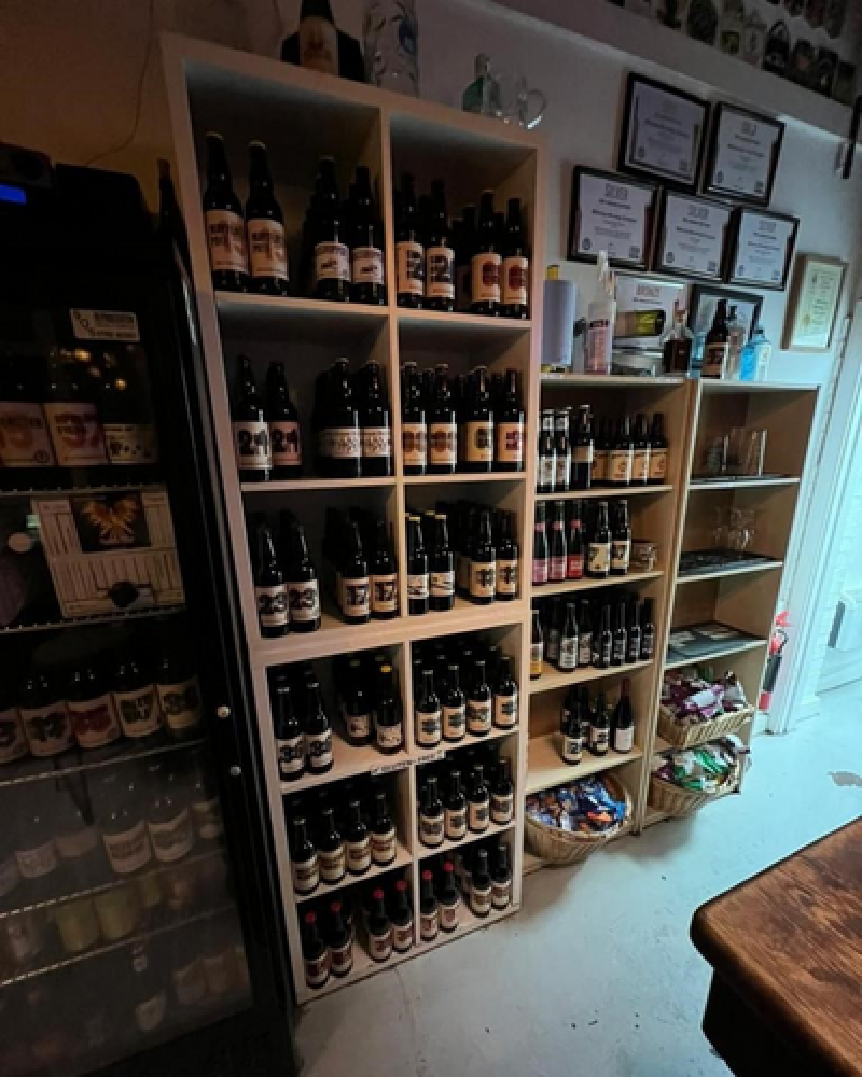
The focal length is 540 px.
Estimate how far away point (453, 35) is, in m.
1.25
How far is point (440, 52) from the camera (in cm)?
124.6
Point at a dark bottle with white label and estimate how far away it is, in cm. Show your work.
Location: (223, 220)
Edge pixels: (212, 132), (231, 289)
Size in the image = √((231 - 212)² + (289 - 132)²) = 158 px
Physical size ≈ 28.4 cm
Distance = focal length × physical size / size in the image = 540 × 28.4 / 158 = 97.1 cm
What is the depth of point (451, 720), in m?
1.31
